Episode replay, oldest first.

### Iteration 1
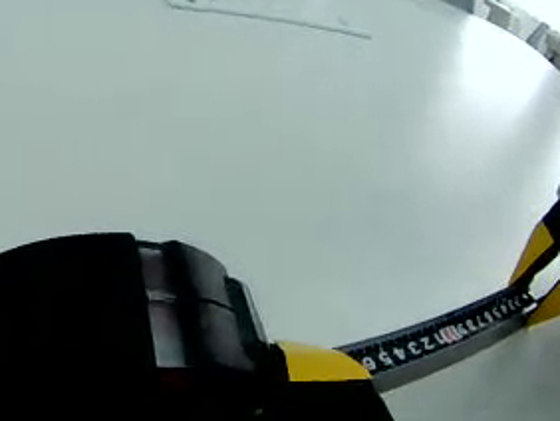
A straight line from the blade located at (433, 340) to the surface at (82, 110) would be 249 millimetres long.
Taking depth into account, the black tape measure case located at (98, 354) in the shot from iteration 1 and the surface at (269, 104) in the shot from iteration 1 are 281 millimetres apart.

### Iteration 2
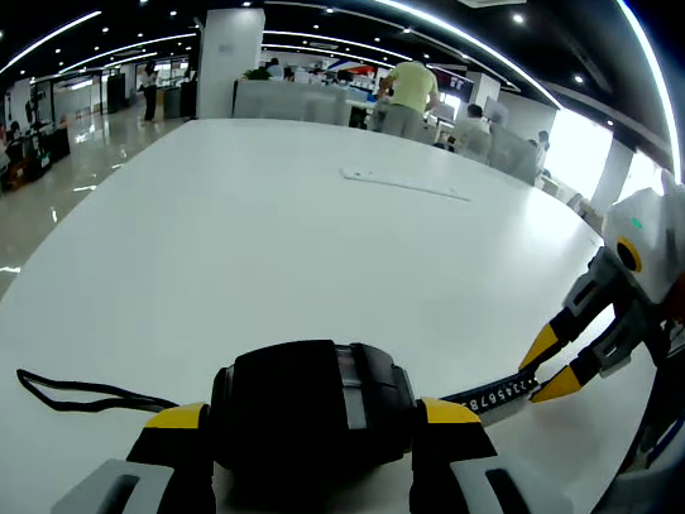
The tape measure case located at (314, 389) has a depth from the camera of 68 millimetres.
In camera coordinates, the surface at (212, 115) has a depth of 3985 millimetres.
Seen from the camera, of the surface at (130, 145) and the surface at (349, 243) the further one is the surface at (130, 145).

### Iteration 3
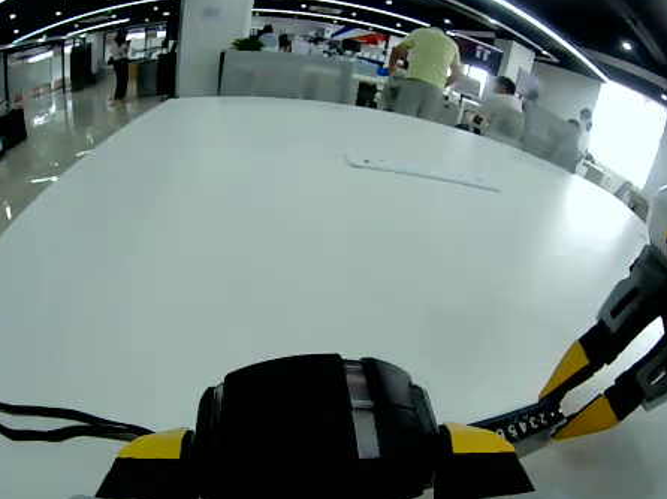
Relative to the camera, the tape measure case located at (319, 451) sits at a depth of 63 millimetres.
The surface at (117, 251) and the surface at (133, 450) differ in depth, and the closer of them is the surface at (133, 450).
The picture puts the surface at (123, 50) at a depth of 3783 millimetres.
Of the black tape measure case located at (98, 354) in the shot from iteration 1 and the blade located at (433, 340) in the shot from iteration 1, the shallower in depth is the black tape measure case.

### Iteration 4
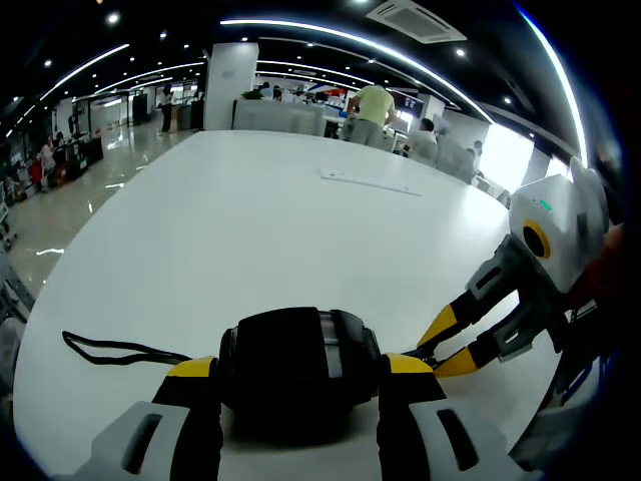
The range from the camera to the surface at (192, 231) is 241 millimetres.
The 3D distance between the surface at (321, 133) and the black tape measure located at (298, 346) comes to 1130 millimetres.
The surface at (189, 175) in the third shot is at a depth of 363 millimetres.
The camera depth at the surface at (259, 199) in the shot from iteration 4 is 329 millimetres.
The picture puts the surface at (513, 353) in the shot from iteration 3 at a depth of 211 millimetres.
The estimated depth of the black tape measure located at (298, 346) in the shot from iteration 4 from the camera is 74 millimetres.
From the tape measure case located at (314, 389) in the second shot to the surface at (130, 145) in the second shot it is 4231 millimetres.
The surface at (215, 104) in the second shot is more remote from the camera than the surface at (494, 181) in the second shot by 3021 millimetres.
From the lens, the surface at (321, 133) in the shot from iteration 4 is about 986 millimetres away.
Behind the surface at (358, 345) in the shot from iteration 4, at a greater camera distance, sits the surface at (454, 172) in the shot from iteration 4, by 1179 millimetres.
